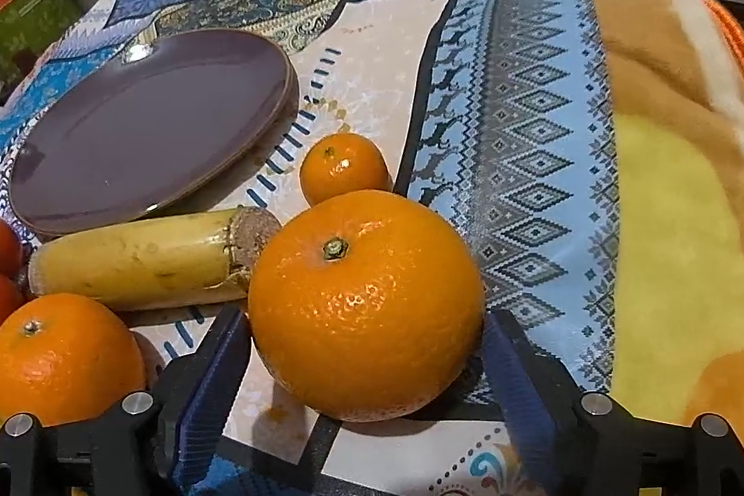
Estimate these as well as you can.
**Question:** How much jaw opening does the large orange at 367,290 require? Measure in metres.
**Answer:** roughly 0.061 m

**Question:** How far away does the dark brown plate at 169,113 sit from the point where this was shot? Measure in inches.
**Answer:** Looks like 9.7 in.

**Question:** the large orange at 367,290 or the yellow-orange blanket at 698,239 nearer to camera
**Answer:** The large orange is nearer.

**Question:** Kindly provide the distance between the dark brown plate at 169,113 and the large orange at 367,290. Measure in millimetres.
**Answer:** It comes to 207 mm.

